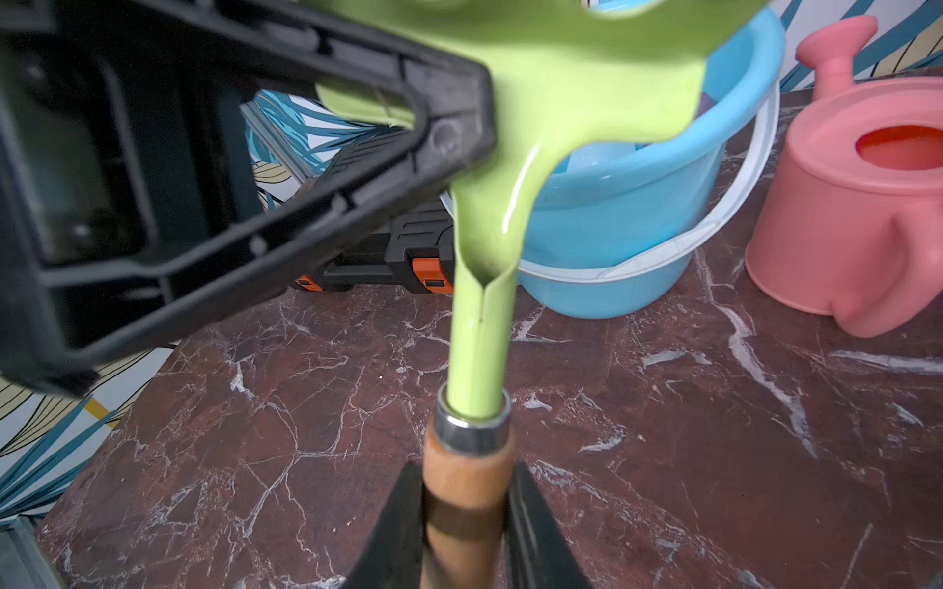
Input: Looking through the gripper camera, what's the vertical distance between the gripper's aim line and the rake at pixel <466, 458>?
A: up: 0.027m
B: down: 0.027m
Output: A
Input: Estimate the distance between the camera and the rake at pixel <466, 458>.
A: 0.070m
B: 0.045m
Output: A
